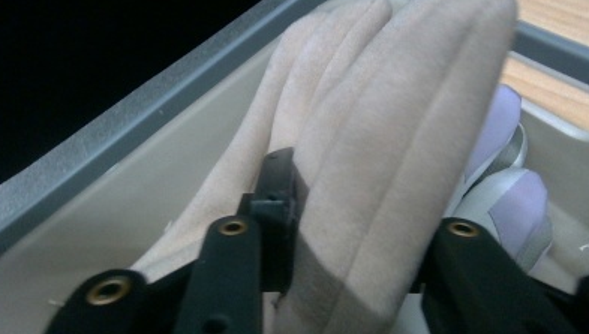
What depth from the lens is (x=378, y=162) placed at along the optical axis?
0.07 m

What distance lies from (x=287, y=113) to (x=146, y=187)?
4.16 inches

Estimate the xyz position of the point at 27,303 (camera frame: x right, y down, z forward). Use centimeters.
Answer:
(-13.3, 6.8, 16.3)

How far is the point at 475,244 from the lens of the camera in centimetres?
6.7

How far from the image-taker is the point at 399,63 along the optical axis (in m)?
0.07

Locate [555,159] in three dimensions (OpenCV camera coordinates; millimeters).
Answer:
(114, -3, 141)

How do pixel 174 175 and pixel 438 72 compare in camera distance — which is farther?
pixel 174 175

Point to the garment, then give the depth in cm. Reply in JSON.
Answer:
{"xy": [384, 96], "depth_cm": 7.2}

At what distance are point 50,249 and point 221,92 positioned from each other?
11.7 cm

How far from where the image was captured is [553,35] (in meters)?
0.11

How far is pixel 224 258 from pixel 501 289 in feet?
0.16

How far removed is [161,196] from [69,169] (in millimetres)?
45

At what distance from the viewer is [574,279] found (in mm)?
150

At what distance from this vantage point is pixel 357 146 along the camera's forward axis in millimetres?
73

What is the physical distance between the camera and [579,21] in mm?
212

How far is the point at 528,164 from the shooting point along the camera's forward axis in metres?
0.15

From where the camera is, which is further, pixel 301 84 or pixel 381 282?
pixel 301 84
